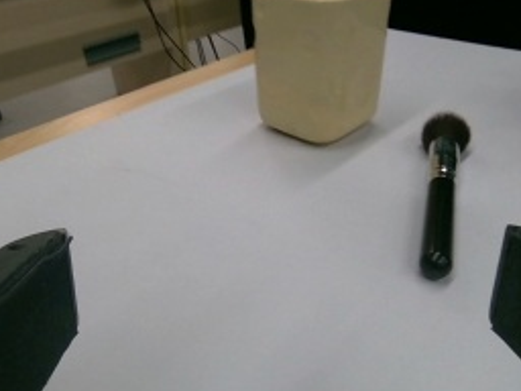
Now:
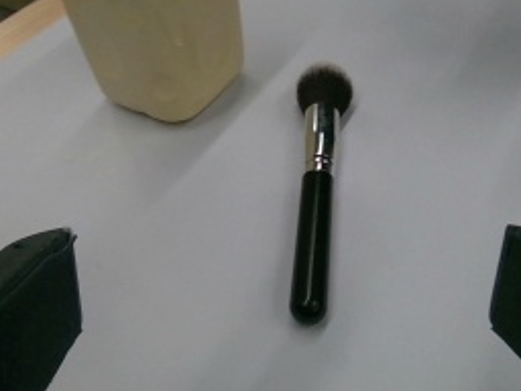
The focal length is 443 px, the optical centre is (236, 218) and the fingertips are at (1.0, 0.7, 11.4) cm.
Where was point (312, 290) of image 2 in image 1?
[440, 250]
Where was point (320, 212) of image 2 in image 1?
[446, 204]
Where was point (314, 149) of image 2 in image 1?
[439, 164]
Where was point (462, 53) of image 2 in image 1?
out of view
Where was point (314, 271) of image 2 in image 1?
[442, 236]
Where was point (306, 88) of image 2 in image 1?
[432, 127]
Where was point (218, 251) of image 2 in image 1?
[353, 226]
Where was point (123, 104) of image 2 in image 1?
[275, 127]
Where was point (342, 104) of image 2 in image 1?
[463, 142]
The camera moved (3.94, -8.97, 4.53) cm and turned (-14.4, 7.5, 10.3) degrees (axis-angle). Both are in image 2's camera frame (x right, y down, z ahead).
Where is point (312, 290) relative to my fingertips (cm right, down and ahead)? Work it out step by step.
In image 1: (440, 250)
Lens distortion: small
Without the rotation = (440, 250) rotated by (14.4, -7.5, -10.3) degrees = (370, 108)
Parallax in y = 108 − 290 = -182 px
Pixels from centre = 108 − 218 = -110 px
Depth = (focal length × move down − pixels from centre × move ahead) / parallax = (443 × (-8.97) − (-110) × 4.53) / (-182) = (-3973.71 − (-498.3)) / (-182) = -3475.41 / (-182) = 19.1 cm
Right of the camera = (x − centre x) × depth / focal length = (312 − 236) × 19.1 / 443 = 3.3 cm
Down from the camera = (y − centre y) × depth / focal length = (290 − 218) × 19.1 / 443 = 3.1 cm
From the fingertips = (right, down, depth) − fingertips = (3.3, 3.1, 19.1) − (1.0, 0.7, 11.4) = (2.3, 2.4, 7.7) cm
If I closed now, would that point be between the fingertips? no
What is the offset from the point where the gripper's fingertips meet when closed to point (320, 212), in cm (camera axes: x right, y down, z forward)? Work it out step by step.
In image 1: (446, 204)
Lens distortion: small
Without the rotation = (446, 204) rotated by (14.4, -7.5, -10.3) degrees = (371, 60)
Parallax in y = 60 − 212 = -152 px
Pixels from centre = 60 − 218 = -158 px
Depth = (focal length × move down − pixels from centre × move ahead) / parallax = (443 × (-8.97) − (-158) × 4.53) / (-152) = (-3973.71 − (-715.74)) / (-152) = -3257.97 / (-152) = 21.4 cm
Right of the camera = (x − centre x) × depth / focal length = (320 − 236) × 21.4 / 443 = 4.1 cm
Down from the camera = (y − centre y) × depth / focal length = (212 − 218) × 21.4 / 443 = -0.3 cm
From the fingertips = (right, down, depth) − fingertips = (4.1, -0.3, 21.4) − (1.0, 0.7, 11.4) = (3.1, -1.0, 10.0) cm
If I closed now, would that point be between the fingertips? no
